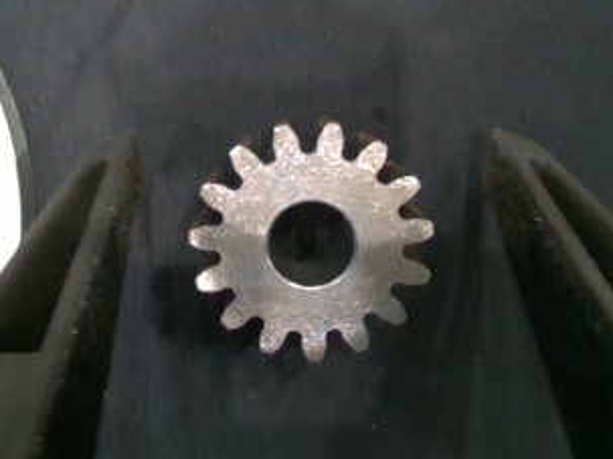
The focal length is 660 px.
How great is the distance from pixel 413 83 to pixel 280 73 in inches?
1.06

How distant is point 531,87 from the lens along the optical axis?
5.28 inches

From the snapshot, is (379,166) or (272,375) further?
(272,375)

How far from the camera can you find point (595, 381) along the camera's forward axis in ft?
0.29

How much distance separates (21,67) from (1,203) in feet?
0.09

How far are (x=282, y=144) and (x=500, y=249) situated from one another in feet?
0.18

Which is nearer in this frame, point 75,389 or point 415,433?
point 75,389

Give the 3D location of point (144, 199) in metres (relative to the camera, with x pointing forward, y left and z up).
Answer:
(0.135, 0.034, 0.006)

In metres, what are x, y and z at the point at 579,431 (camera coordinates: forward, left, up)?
(0.095, -0.037, -0.027)

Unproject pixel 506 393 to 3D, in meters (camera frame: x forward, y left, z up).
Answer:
(0.148, -0.042, -0.035)

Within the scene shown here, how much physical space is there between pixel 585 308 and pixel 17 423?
0.07m

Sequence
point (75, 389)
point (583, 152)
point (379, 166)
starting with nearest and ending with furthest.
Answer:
point (75, 389) < point (379, 166) < point (583, 152)

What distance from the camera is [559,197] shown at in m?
0.11

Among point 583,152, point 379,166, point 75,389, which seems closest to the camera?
point 75,389

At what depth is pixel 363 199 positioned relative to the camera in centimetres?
11.5

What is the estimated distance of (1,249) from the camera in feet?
0.43

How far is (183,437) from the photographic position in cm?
14.7

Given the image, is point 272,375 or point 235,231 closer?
point 235,231

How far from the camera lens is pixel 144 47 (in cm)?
12.9

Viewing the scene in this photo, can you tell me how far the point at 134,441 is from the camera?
14.6 centimetres

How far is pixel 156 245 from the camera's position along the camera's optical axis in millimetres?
137

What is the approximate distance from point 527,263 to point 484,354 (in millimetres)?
44

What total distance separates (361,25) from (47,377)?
0.295 ft
